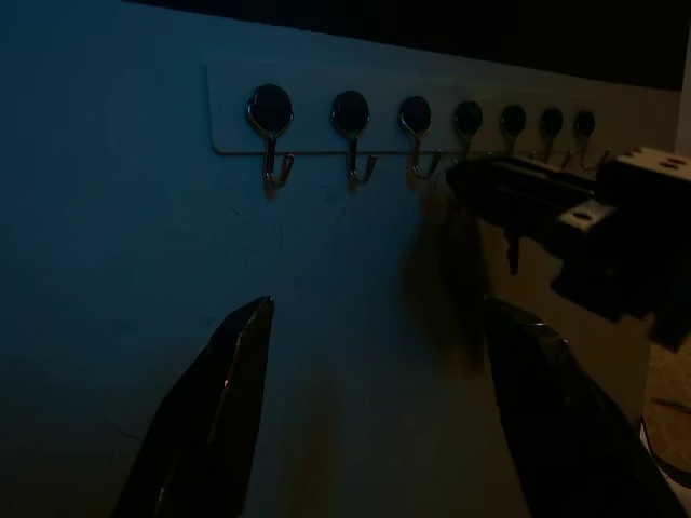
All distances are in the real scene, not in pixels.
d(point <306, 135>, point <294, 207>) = 36 millimetres
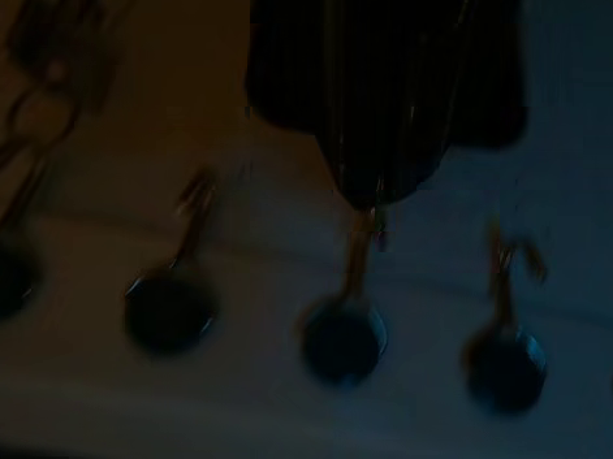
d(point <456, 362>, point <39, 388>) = 100 millimetres
